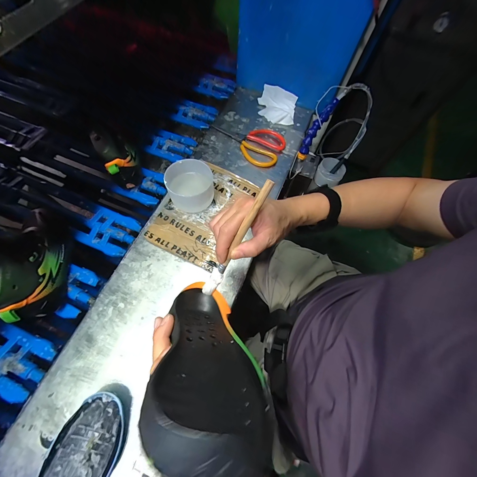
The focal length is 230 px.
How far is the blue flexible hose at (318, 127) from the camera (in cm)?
54.1
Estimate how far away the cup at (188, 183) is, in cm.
47.3
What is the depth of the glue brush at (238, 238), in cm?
29.1
